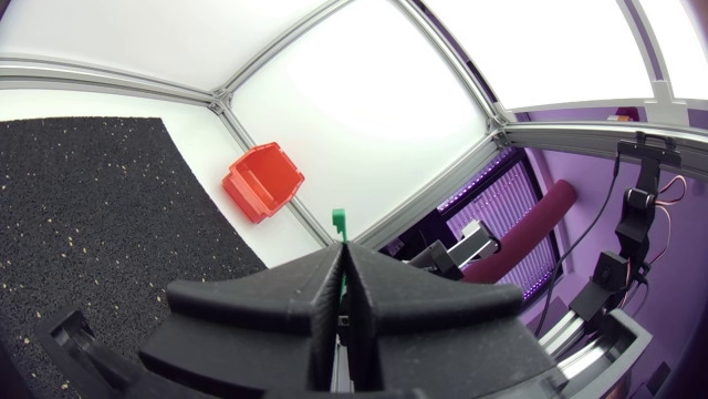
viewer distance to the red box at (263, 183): 0.734 meters
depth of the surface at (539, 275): 2.738 meters
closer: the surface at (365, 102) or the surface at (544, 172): The surface at (365, 102)
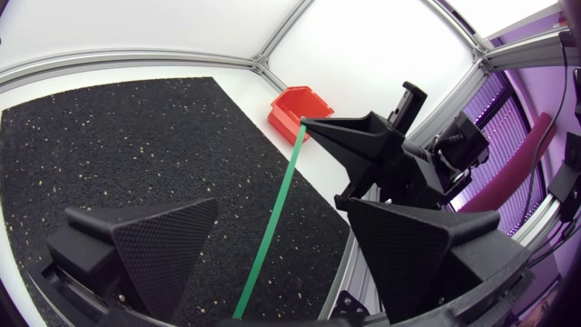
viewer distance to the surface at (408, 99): 0.167 meters
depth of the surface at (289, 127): 0.577 meters
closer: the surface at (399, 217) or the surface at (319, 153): The surface at (399, 217)
